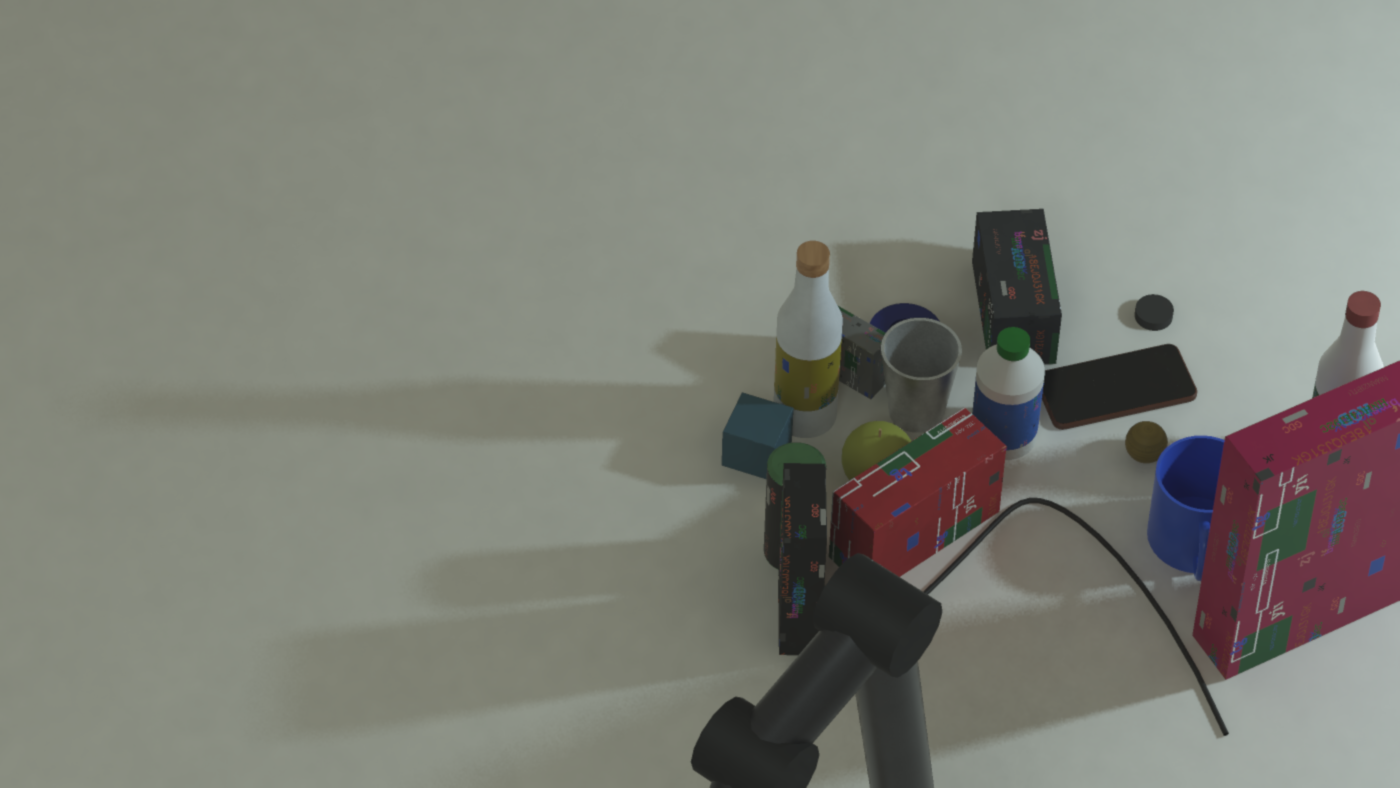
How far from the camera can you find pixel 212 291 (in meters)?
4.444

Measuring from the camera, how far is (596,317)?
443.0cm

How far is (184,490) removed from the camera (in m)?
4.292

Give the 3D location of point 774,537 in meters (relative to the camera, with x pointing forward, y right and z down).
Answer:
(4.207, 0.068, 0.130)

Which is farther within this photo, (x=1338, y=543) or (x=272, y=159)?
(x=272, y=159)

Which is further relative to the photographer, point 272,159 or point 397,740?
point 272,159

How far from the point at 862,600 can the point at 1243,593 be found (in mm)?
673

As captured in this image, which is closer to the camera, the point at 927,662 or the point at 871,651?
the point at 871,651

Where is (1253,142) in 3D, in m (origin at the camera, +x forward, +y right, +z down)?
(4.585, 0.547, -0.249)

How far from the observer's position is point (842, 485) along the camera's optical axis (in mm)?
4181

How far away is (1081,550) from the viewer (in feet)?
13.989

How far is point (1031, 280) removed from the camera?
437.0 centimetres

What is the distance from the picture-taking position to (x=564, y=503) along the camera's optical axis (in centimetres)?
428.9

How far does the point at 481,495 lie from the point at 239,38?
24.89 inches

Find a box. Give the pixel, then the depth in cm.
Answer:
[801, 553], 406.5 cm

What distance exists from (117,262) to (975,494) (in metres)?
0.872

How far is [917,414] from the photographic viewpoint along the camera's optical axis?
4320 mm

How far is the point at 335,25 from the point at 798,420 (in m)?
0.696
